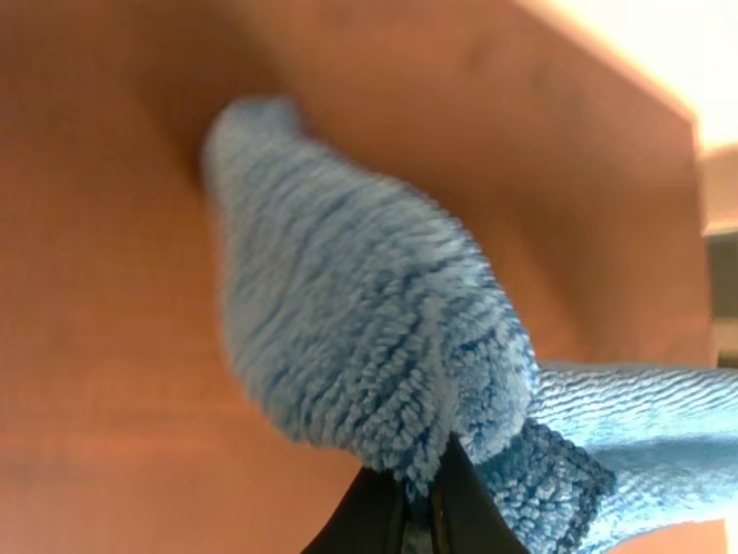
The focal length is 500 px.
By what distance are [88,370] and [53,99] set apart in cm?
11.6

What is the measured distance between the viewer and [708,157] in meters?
0.970

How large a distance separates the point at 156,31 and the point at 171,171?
0.226 ft

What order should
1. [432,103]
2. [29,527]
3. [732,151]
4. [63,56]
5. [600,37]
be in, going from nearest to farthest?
[29,527]
[63,56]
[432,103]
[600,37]
[732,151]

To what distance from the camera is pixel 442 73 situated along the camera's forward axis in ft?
1.244

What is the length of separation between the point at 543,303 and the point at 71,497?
365 mm

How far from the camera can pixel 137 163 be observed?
242 mm

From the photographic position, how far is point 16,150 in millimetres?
215

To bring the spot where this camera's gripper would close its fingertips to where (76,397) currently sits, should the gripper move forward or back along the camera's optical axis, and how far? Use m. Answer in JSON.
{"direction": "forward", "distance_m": 0.125}

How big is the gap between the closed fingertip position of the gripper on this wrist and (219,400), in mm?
183

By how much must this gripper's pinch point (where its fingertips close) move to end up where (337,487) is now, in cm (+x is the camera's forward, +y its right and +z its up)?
(19.8, -2.5, -8.8)

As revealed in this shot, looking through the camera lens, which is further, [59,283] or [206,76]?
[206,76]

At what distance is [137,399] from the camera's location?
0.233m

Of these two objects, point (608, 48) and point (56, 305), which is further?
point (608, 48)

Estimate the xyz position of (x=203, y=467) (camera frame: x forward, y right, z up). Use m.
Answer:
(0.248, -0.079, -0.092)

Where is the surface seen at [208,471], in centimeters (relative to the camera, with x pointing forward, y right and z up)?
(24.9, -7.8, -9.5)

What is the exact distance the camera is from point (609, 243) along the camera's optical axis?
52.8cm

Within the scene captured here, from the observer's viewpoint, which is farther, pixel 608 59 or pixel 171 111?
pixel 608 59

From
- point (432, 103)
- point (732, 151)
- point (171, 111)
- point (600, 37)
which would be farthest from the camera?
point (732, 151)

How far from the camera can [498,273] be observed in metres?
0.402

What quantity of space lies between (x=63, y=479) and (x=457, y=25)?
391 mm

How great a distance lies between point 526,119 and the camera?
44.7 centimetres

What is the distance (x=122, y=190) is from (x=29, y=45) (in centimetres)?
6.6

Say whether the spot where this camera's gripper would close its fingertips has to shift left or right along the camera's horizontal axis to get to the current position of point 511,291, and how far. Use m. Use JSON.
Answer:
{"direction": "right", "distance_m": 0.112}

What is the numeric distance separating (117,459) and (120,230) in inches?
3.99

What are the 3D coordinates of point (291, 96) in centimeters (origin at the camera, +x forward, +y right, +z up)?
(29.5, -4.4, 10.5)

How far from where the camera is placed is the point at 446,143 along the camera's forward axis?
1.234 feet
